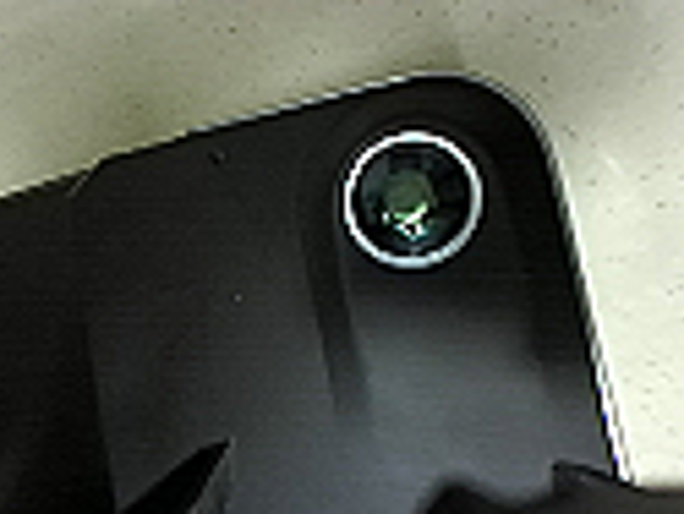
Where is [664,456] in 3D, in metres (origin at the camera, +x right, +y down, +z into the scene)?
(0.279, 0.174, 0.444)

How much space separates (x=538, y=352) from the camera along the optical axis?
0.19m

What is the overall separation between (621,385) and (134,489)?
40.3cm

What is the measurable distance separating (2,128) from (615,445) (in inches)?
27.39

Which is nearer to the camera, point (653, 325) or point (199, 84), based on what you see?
point (653, 325)

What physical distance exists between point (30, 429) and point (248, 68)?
0.39 meters

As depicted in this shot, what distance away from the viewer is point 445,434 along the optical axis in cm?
19.9

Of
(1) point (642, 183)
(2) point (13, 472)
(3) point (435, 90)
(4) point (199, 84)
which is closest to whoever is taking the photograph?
(3) point (435, 90)

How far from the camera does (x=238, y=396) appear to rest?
224 millimetres

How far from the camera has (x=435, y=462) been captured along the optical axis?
200 millimetres

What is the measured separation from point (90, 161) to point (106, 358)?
1.322ft

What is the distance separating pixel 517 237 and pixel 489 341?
4.1 centimetres

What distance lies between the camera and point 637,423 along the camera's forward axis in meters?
0.45

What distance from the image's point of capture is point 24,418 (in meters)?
0.30

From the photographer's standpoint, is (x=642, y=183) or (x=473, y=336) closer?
(x=473, y=336)

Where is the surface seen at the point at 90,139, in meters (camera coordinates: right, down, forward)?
(-0.294, -0.138, 0.563)

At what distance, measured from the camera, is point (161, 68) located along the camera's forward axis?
1.755ft

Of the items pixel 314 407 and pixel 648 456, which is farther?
pixel 648 456

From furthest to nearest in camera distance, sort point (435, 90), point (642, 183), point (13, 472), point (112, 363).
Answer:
point (642, 183)
point (13, 472)
point (112, 363)
point (435, 90)

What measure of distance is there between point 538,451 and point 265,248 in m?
0.14

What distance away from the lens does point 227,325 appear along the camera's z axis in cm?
22.5

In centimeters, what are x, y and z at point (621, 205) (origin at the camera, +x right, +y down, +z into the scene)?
(23.5, -4.4, 43.1)

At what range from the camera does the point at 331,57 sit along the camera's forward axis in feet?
1.62
